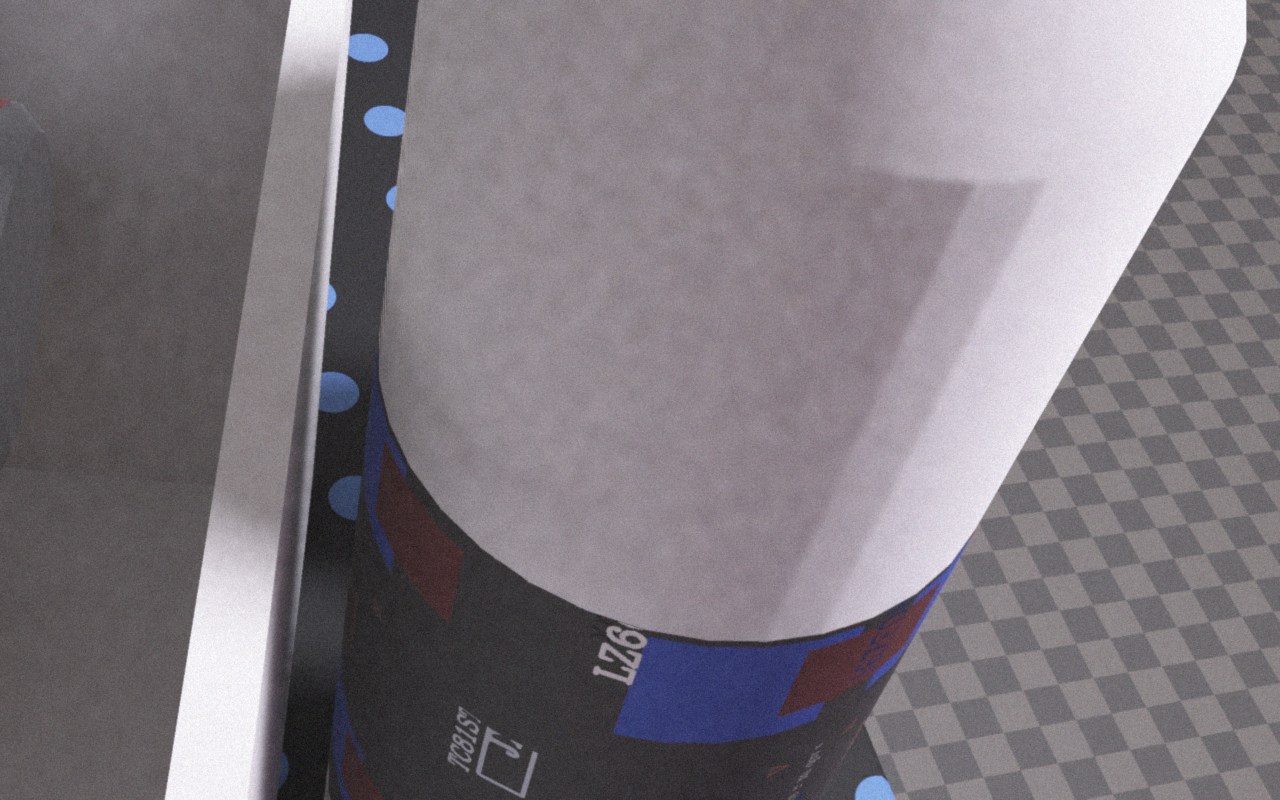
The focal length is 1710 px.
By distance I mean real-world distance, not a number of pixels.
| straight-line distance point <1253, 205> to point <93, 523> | 162.1 centimeters |
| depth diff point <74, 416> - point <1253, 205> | -141.8 centimeters |
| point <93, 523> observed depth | 38.4 centimeters |
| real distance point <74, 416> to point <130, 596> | 4.1 centimeters |
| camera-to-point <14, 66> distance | 30.4 centimeters |
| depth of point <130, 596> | 37.4 centimeters |
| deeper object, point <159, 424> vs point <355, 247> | point <355, 247> |
